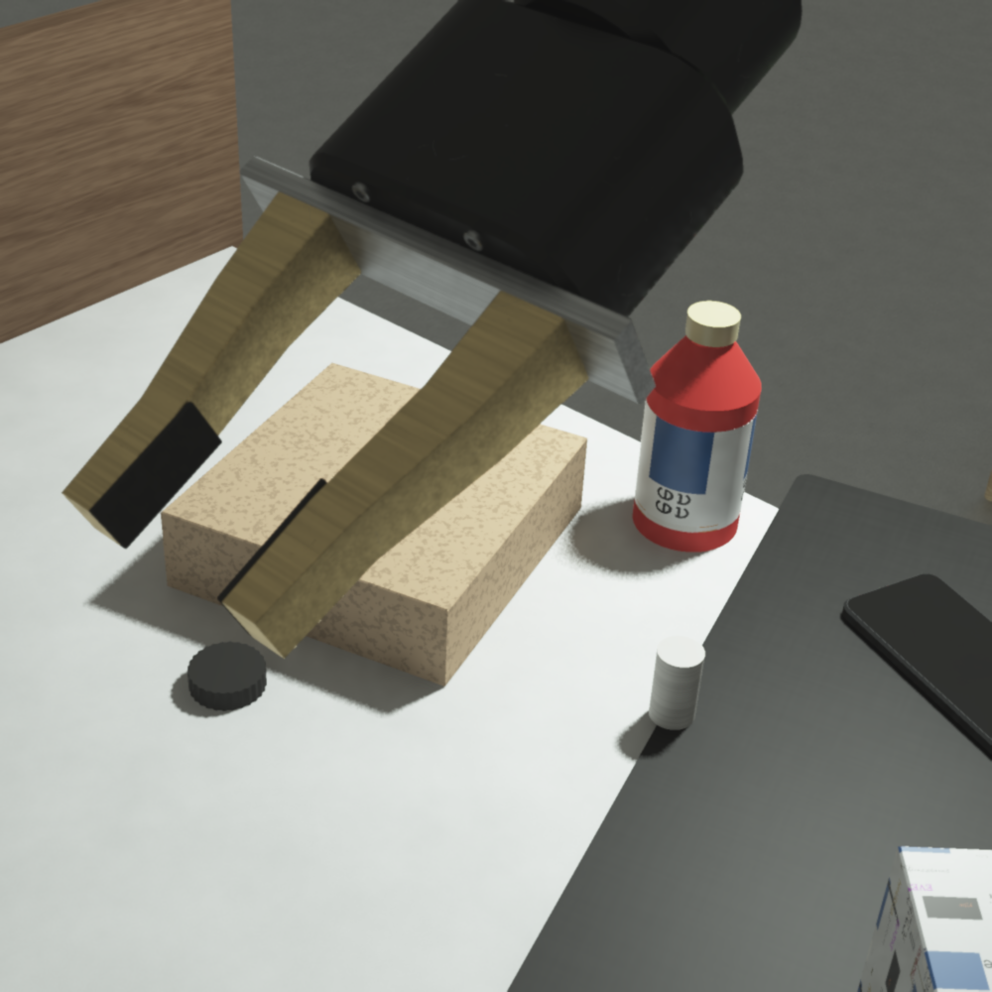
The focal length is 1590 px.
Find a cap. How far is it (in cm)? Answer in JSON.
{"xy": [227, 676], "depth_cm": 83.7}
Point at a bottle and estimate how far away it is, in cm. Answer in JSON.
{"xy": [697, 435], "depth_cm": 91.5}
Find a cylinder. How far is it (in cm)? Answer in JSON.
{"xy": [676, 682], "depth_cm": 81.3}
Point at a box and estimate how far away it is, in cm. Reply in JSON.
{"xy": [420, 577], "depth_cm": 84.5}
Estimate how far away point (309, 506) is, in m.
0.318
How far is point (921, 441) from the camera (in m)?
2.802
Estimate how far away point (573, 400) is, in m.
2.864
